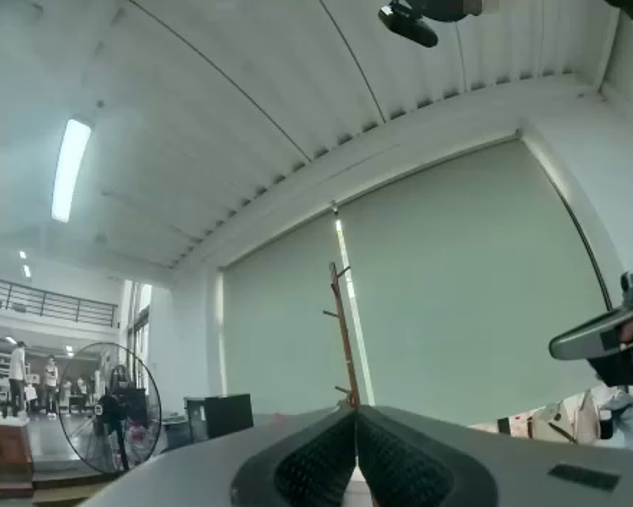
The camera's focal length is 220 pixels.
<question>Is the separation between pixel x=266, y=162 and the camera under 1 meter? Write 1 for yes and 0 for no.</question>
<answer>0</answer>
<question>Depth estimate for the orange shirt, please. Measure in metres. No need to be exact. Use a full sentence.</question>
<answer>I can't tell, because I don't see any orange shirt.</answer>
